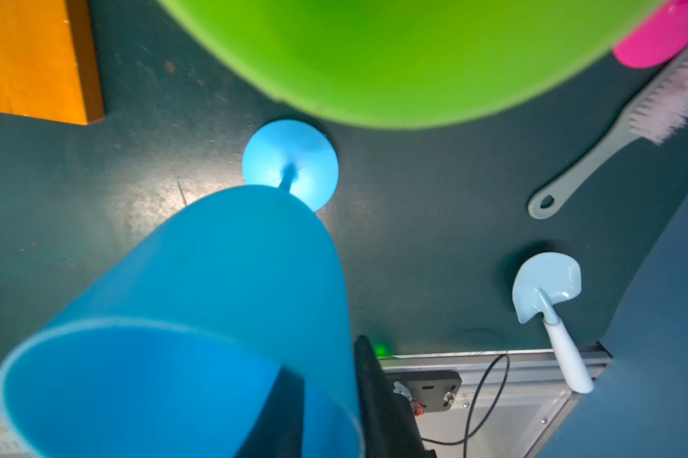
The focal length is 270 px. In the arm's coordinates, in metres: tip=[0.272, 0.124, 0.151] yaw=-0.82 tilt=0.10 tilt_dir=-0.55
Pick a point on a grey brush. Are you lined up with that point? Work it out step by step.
Grey brush: at (620, 142)
Going straight down, the gripper lands at: (309, 194)
Offset right in the image ~ 0.266 m
Offset up in the image ~ 0.035 m
Image right, in the arm's axes = (cos(yaw), sin(yaw)) = (cos(-0.82), sin(-0.82)) = (0.682, -0.731)
Image up, in the arm's axes = (-sin(yaw), cos(yaw)) = (0.731, 0.682)
Move = offset right * image right + offset up * image up = 0.266 * (0.682, -0.731) + 0.035 * (0.731, 0.682) = (0.207, -0.171) m
Target = tip + move = (0.272, 0.124) + (0.207, -0.171) = (0.479, -0.047) m
Distance to move = sqrt(0.207**2 + (-0.171)**2) = 0.268 m
Lined up (within 0.02 m)? 0.268 >= 0.02, so no
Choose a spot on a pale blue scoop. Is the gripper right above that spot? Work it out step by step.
Pale blue scoop: at (548, 285)
Going straight down, the gripper lands at: (309, 194)
Offset right in the image ~ 0.257 m
Offset up in the image ~ -0.110 m
Image right, in the arm's axes = (cos(yaw), sin(yaw)) = (cos(-0.82), sin(-0.82)) = (0.682, -0.731)
Image up, in the arm's axes = (-sin(yaw), cos(yaw)) = (0.731, 0.682)
Move = offset right * image right + offset up * image up = 0.257 * (0.682, -0.731) + (-0.110) * (0.731, 0.682) = (0.095, -0.263) m
Target = tip + move = (0.272, 0.124) + (0.095, -0.263) = (0.367, -0.139) m
Distance to move = sqrt(0.095**2 + (-0.263)**2) = 0.280 m
Lined up (within 0.02 m)? 0.280 >= 0.02, so no
